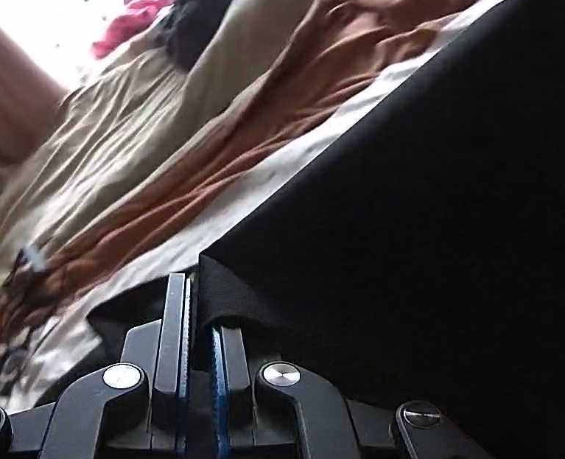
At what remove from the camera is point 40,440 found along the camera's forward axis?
6.1cm

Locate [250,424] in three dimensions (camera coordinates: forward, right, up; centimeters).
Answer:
(7.5, -0.4, -3.4)

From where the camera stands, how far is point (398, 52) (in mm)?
565

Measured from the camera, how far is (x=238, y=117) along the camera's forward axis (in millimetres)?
694

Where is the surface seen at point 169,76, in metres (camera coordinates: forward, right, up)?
(1.084, -0.281, 0.389)

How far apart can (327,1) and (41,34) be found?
118.3cm

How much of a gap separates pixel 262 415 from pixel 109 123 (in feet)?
4.050

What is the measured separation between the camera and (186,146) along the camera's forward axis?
0.743m

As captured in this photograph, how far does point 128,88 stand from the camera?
1.190 m

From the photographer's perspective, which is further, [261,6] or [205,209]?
[261,6]

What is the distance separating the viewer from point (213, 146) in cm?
71.0

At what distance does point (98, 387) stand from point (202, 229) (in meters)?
0.546

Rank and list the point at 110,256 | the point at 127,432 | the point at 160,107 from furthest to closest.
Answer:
1. the point at 160,107
2. the point at 110,256
3. the point at 127,432

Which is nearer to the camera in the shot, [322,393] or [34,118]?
[322,393]

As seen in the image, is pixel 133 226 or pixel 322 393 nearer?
pixel 322 393

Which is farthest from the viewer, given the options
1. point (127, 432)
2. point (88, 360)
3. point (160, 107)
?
point (160, 107)

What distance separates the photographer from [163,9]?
4.463ft

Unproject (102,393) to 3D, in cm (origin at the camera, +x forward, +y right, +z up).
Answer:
(7.3, -3.0, -3.0)

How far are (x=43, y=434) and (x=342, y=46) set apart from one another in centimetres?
66.6

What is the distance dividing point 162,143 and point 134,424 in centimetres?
77.3

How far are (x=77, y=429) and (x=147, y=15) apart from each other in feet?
5.193

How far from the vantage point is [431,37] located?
1.728ft

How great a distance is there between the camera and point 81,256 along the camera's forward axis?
30.89 inches
